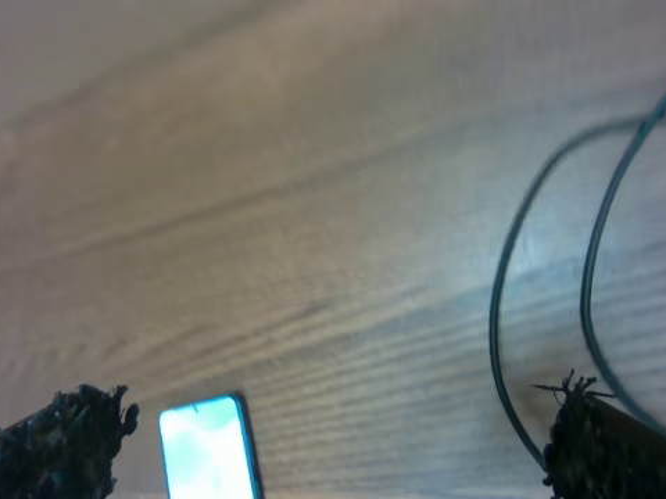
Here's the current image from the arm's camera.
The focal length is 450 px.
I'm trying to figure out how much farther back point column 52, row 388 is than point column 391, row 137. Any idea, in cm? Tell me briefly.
Estimated 9.6 cm.
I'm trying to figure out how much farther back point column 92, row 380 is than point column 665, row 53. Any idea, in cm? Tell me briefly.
Estimated 13.8 cm.
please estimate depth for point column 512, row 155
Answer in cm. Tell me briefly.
Roughly 27.4 cm from the viewpoint.
